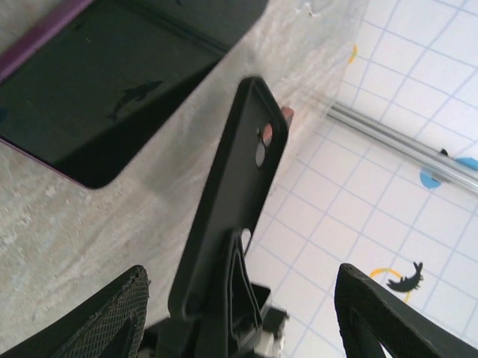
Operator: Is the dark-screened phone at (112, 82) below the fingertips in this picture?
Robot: no
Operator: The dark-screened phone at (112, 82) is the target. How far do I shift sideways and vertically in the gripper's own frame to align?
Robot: 0.050 metres to the left, then 0.055 metres up
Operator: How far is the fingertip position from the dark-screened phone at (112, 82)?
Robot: 0.088 metres
